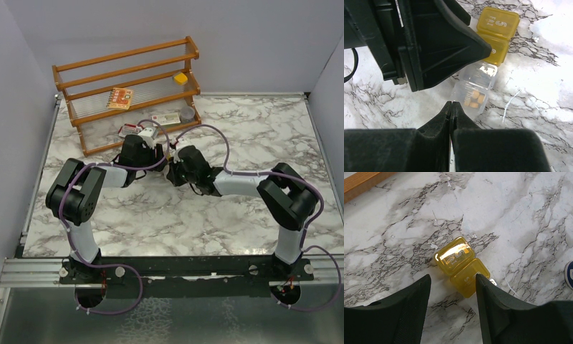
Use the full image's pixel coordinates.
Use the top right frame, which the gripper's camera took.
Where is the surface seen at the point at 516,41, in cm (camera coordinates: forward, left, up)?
(16.7, -6.9, 5.3)

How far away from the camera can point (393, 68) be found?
102 mm

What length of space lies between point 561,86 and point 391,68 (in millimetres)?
170

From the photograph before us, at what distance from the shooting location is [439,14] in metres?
0.079

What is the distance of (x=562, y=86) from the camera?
15.2 cm

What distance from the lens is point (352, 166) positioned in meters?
0.029

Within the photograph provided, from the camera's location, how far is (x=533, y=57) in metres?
0.161

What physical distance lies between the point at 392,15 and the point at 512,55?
0.134m

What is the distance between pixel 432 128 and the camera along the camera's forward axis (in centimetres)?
7.8

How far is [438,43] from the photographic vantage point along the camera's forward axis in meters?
0.102

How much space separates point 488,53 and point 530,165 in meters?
0.124

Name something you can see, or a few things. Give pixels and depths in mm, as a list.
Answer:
- marble table (537, 89): 159 mm

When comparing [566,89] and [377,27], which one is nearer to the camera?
[377,27]

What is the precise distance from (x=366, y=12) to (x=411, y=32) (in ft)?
0.073

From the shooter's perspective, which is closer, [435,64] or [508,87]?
[435,64]

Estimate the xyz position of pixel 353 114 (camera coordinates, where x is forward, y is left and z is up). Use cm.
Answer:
(22.9, 17.4, -4.5)

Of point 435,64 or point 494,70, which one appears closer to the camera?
point 435,64

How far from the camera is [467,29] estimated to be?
0.334 ft
